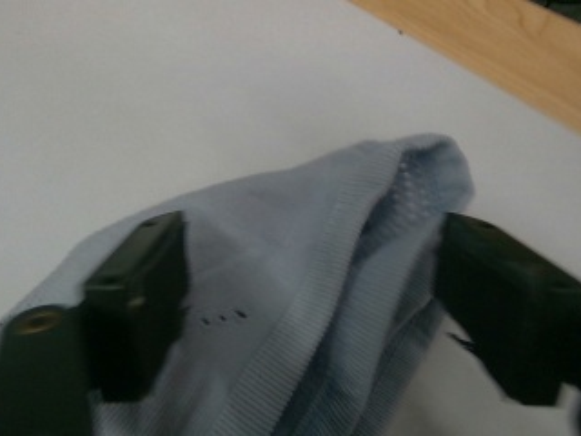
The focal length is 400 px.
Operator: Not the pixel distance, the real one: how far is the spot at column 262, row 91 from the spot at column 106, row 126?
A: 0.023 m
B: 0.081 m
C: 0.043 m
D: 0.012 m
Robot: B
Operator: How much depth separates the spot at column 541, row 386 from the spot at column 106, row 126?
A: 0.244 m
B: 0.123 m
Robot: B
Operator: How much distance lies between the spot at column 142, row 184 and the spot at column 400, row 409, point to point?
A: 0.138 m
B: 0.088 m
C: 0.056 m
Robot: A
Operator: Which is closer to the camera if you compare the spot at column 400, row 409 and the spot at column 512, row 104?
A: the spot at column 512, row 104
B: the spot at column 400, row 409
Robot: B
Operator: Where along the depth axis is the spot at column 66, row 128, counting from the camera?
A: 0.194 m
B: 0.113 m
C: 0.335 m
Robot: A
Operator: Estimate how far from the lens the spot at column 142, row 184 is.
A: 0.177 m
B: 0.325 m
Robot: A
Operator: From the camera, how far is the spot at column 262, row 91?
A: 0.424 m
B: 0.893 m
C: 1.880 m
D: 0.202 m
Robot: D
